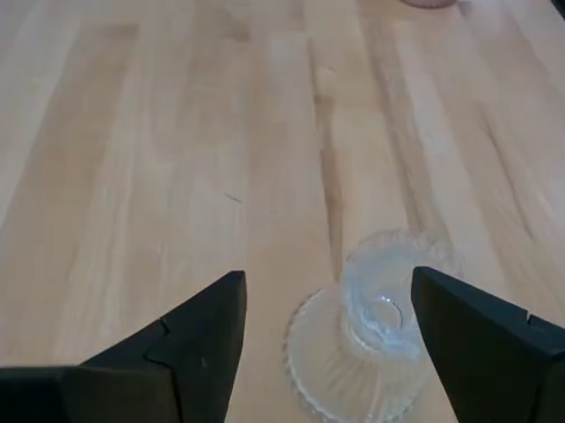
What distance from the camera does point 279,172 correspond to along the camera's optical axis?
0.239 meters

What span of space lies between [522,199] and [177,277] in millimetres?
209

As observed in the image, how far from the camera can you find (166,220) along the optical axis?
0.220m

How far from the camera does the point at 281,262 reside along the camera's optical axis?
0.207 m

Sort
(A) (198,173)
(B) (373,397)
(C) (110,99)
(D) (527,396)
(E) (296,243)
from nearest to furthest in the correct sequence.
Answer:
(D) (527,396) → (B) (373,397) → (E) (296,243) → (A) (198,173) → (C) (110,99)

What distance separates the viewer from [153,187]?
23.2 cm

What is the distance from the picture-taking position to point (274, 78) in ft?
0.936

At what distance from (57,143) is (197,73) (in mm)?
108

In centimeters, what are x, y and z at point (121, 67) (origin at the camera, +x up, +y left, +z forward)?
(10.8, 12.0, 28.8)

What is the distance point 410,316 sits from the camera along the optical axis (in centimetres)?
19.2

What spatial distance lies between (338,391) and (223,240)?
98mm

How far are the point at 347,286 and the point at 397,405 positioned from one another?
0.060 meters

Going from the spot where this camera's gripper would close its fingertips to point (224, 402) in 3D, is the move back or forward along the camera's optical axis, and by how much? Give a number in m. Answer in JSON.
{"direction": "back", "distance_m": 0.025}

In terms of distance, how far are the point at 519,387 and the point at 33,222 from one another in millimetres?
240

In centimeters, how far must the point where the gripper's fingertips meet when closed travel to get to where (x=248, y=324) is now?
9.3

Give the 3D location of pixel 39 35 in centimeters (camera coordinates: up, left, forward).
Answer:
(14.0, 19.3, 30.6)

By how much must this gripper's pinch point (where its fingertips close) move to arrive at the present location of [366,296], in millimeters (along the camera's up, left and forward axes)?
(-24, -31, 88)

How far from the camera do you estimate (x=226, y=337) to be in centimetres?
8.4

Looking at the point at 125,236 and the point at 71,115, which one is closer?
the point at 125,236

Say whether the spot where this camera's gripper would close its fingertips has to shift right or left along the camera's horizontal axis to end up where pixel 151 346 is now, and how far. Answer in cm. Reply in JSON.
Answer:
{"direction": "left", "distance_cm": 3.5}

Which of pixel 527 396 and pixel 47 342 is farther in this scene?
pixel 47 342

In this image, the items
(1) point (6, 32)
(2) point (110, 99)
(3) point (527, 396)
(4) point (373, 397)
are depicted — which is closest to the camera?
(3) point (527, 396)

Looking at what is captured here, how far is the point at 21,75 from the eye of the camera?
282mm

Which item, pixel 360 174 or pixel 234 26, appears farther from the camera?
pixel 234 26

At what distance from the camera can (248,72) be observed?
28.8 cm

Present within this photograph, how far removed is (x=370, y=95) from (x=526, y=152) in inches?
4.41

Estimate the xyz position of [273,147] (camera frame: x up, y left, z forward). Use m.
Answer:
(0.042, 0.006, 0.249)
